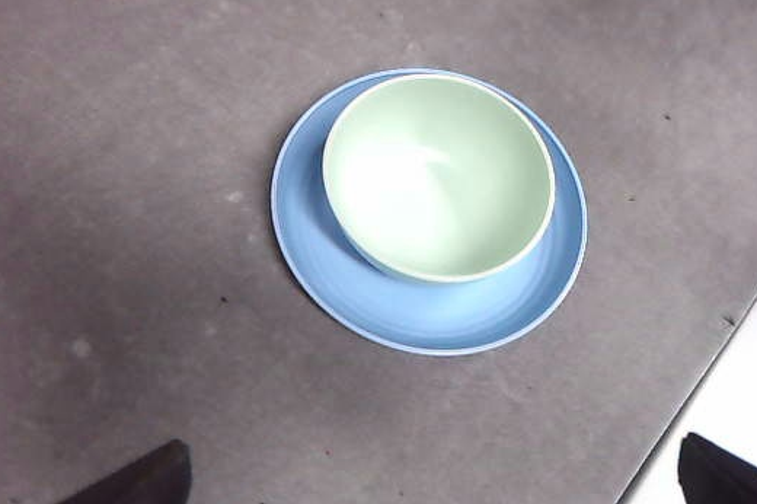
Could you tell me whether the green bowl would fit into a gap 0.3 m wide?
Yep.
Can you tell how far the blue plate is from the camera, in m? A rough figure will do.
0.41
From the camera, how far is the green bowl, in m? A rough figure will do.
0.44
